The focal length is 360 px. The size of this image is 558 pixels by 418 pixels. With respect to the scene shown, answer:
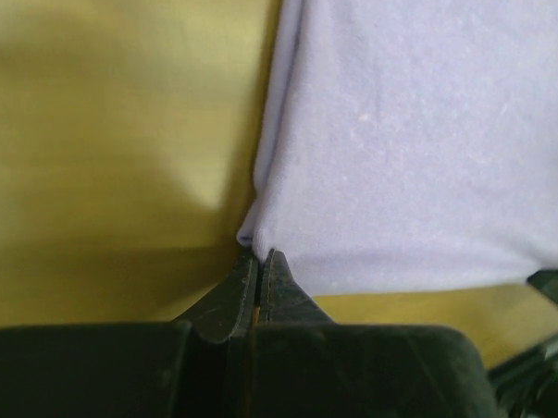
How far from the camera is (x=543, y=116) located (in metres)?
0.22

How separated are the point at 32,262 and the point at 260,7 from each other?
4.31 inches

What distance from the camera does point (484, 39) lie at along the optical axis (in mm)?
168

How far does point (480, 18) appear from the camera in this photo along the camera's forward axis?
0.529 ft

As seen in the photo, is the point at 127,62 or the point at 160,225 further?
the point at 160,225

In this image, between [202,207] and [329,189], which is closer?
[202,207]

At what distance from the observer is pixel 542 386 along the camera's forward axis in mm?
421

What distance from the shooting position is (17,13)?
0.09m

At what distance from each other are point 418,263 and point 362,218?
0.06 meters

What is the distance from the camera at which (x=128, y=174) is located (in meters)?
0.12

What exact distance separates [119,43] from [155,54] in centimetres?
1.0

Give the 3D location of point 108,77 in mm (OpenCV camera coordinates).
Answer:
(-50, -38, 106)

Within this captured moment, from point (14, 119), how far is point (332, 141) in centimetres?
10.6

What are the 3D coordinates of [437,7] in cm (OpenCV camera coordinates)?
(6.4, -8.2, 14.8)

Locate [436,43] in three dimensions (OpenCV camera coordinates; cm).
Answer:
(6.7, -7.0, 15.4)

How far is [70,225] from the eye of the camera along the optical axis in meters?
0.11

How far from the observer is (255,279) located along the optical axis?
0.11 meters

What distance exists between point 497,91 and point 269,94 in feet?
0.42

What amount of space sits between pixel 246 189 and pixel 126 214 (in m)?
0.04

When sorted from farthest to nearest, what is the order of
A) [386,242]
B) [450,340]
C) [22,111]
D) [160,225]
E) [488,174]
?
[488,174], [386,242], [160,225], [22,111], [450,340]

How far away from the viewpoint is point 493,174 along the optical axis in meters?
0.21

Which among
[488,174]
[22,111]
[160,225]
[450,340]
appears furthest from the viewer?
[488,174]

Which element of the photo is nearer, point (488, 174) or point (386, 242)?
point (386, 242)
